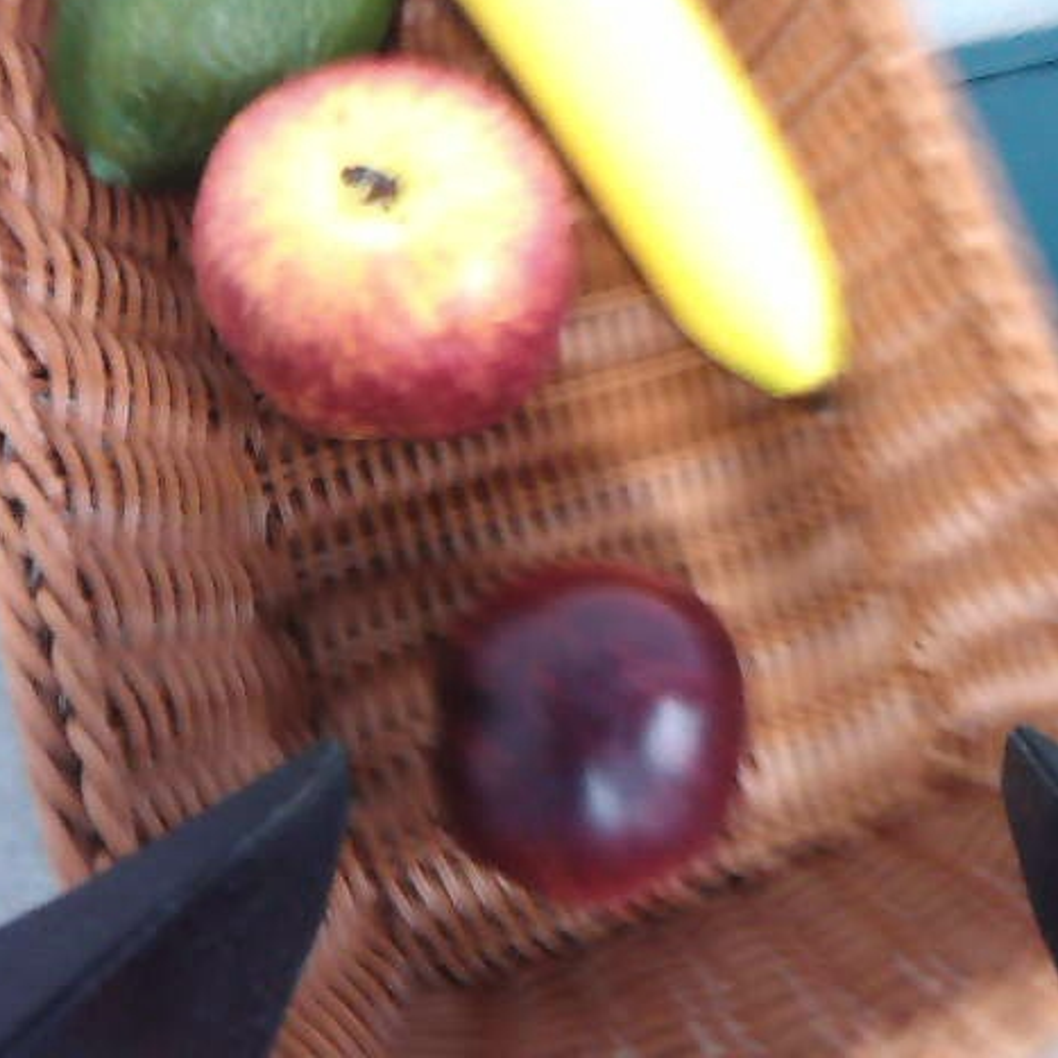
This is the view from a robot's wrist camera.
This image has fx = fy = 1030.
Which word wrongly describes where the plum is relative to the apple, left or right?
left
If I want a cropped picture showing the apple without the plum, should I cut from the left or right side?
right
